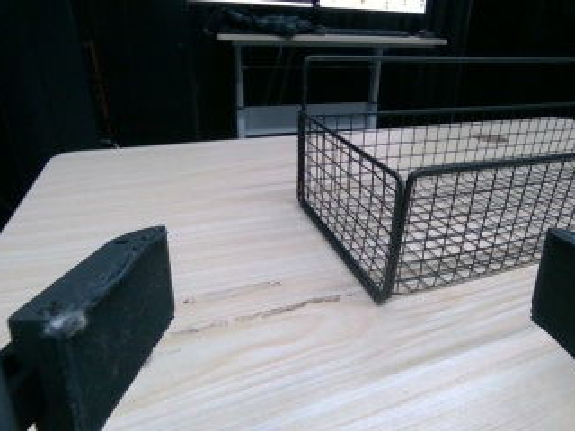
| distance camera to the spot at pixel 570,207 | 334 mm |
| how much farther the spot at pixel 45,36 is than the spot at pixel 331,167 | 914 mm |
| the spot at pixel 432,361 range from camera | 184 mm |
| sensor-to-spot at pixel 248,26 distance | 1518 mm |
